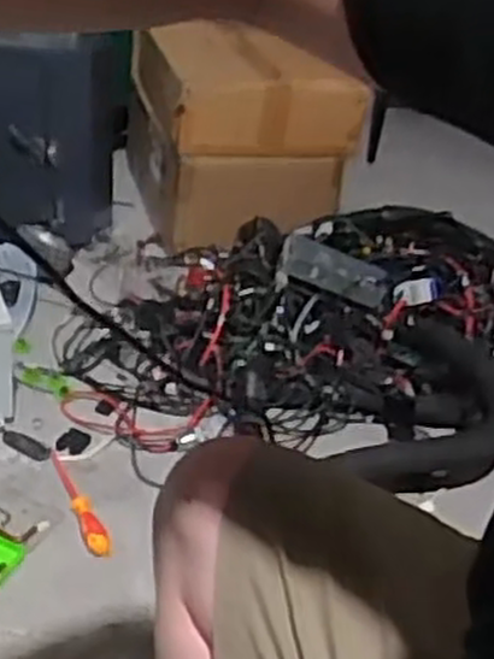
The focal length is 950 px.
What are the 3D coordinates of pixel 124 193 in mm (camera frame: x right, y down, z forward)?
(-289, -319, 2252)

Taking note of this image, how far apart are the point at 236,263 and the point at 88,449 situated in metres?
0.51

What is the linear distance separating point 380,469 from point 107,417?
0.44 meters

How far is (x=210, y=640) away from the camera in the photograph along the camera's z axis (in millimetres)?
705

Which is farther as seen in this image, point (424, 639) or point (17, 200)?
point (17, 200)

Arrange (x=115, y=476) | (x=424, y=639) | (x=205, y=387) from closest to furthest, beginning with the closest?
1. (x=424, y=639)
2. (x=115, y=476)
3. (x=205, y=387)

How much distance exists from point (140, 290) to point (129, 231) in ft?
0.85

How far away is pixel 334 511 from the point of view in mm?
700

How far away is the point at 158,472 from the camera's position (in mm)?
1476

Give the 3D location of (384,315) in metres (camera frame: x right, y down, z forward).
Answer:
(0.241, -0.023, 1.724)

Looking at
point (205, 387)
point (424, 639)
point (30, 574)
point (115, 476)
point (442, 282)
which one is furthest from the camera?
point (442, 282)

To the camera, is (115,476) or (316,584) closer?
(316,584)

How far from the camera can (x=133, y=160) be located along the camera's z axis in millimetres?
2231

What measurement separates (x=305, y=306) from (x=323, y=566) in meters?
1.06

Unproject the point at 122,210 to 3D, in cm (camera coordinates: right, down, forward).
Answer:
(-30.0, -28.5, 229.0)

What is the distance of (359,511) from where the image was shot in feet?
2.31

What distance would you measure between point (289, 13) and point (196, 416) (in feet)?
4.07

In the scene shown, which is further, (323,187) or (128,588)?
(323,187)

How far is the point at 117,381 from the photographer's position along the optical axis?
1.64 metres

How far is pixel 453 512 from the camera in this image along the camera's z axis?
1.50 m

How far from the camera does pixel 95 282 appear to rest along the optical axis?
1898mm

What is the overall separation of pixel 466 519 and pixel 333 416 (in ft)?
0.89

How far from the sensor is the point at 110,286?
1.92 m
